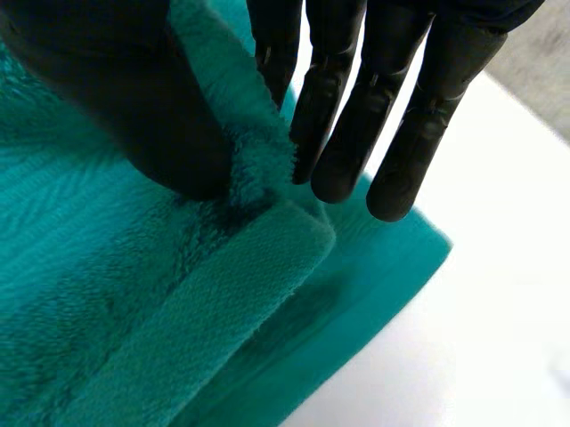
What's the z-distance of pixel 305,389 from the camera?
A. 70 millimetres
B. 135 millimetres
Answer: B
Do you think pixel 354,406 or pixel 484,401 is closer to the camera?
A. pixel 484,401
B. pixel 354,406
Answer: B
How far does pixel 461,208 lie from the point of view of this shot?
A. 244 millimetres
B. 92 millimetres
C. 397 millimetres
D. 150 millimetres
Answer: A
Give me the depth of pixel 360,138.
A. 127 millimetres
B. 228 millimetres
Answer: A
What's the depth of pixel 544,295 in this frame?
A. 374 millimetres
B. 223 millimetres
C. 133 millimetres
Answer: B
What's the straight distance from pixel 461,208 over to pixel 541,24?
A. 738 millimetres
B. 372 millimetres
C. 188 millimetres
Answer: B
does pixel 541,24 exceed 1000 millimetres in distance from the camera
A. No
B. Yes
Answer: A
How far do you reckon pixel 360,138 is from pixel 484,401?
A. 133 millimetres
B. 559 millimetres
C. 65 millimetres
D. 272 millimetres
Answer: A
